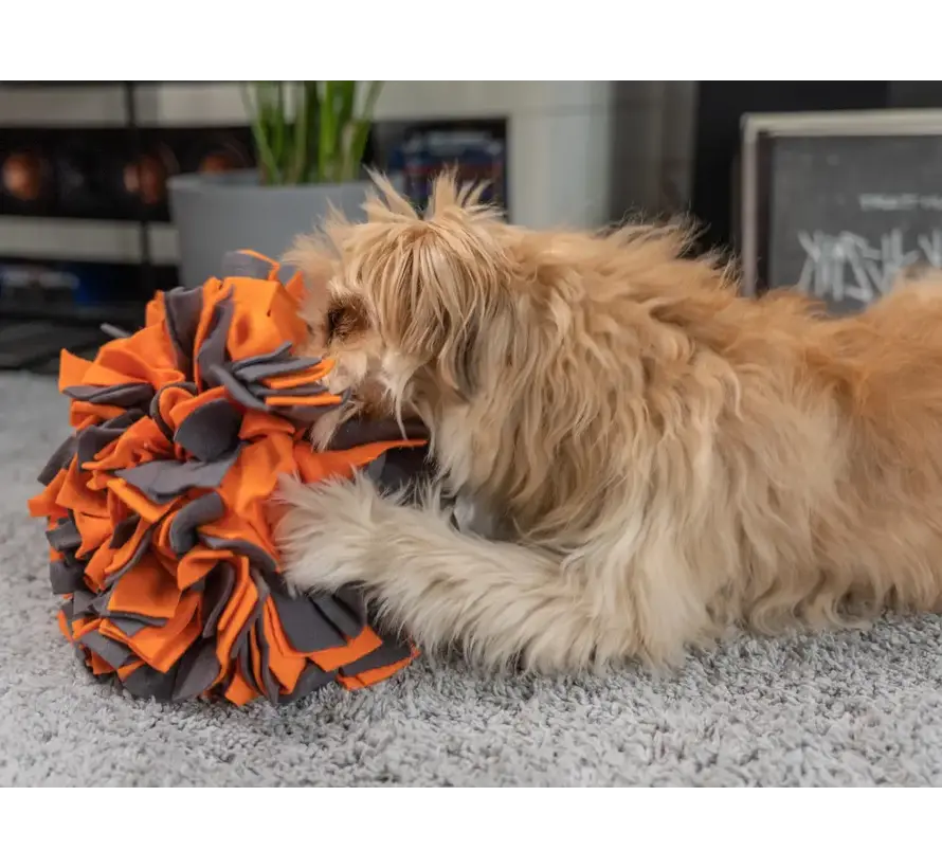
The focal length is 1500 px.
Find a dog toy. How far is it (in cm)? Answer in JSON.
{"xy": [207, 500], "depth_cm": 84.7}
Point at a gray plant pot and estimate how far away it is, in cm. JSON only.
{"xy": [248, 216], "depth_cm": 138.9}
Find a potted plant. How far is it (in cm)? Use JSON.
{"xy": [284, 175], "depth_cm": 146.1}
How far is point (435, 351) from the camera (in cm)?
89.4
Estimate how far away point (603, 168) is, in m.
1.693
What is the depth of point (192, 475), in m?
0.851
